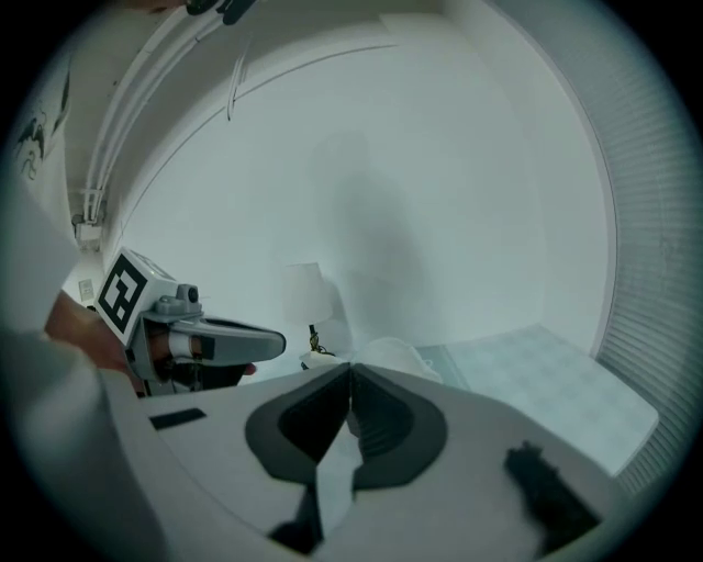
- What depth does the camera see the spot at pixel column 462, row 171 at?
- 45.4 centimetres
- Is the spot at pixel column 259, row 215 further away from the camera than the spot at pixel column 286, row 308? (Y/N)
- Y
- For the spot at pixel column 497, row 369 and the spot at pixel column 230, row 251, whose distance to the camera is larger?
- the spot at pixel column 230, row 251
- How far is the spot at pixel column 462, row 171 away from the spot at pixel column 497, row 369?
- 65.4 centimetres
- What depth would a depth sensor at the camera report for the spot at pixel column 259, row 373?
- 55.3 centimetres
- Estimate the distance between the camera and the spot at pixel column 446, row 245.
- 51.4 centimetres
- So how far is the spot at pixel column 259, row 373 from the spot at pixel column 286, row 308?
- 33.7 centimetres
